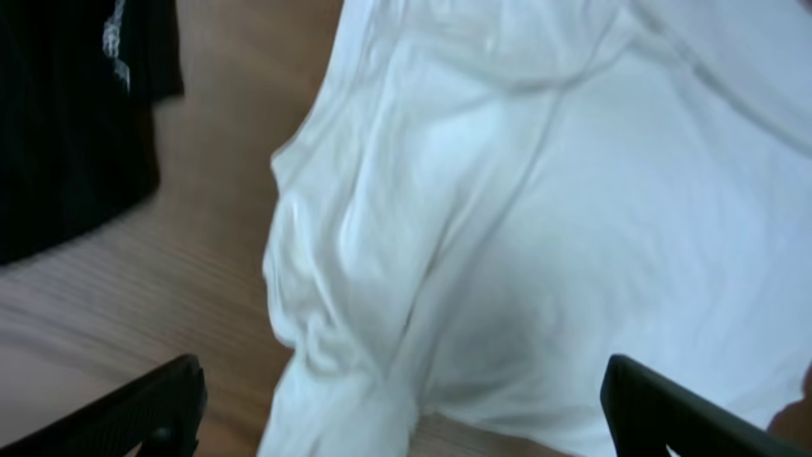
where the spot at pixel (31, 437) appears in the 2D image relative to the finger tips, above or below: below
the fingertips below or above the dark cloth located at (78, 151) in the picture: below
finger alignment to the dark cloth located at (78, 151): 0.19 meters to the left, 0.01 meters up
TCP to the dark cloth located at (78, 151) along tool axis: 0.16 meters
